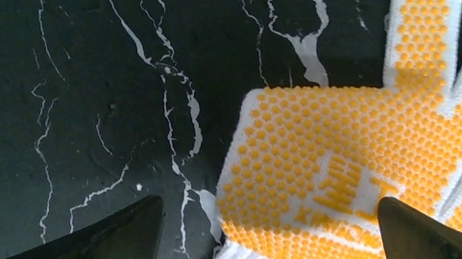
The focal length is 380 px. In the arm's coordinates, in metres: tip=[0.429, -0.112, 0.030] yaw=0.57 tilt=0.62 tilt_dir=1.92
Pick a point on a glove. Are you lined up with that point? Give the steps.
Glove: pixel (314, 158)
Going straight down, the gripper lands at: (270, 204)
Gap right in the image ≈ 0.015 m
Gap up in the image ≈ 0.020 m
Image right, in the arm's axes = (cos(yaw), sin(yaw)) = (cos(0.57), sin(0.57)) = (0.842, 0.540)
Image up, in the arm's axes = (-sin(yaw), cos(yaw)) = (-0.540, 0.842)
Move = gap right * image right + gap up * image up = 0.015 * (0.842, 0.540) + 0.020 * (-0.540, 0.842) = (0.002, 0.025) m
New position = tip + move = (0.429, -0.112) + (0.002, 0.025) = (0.431, -0.087) m
Distance to move = sqrt(0.002^2 + 0.025^2) = 0.025 m
Lined up (within 0.02 m)? 0.025 >= 0.02, so no
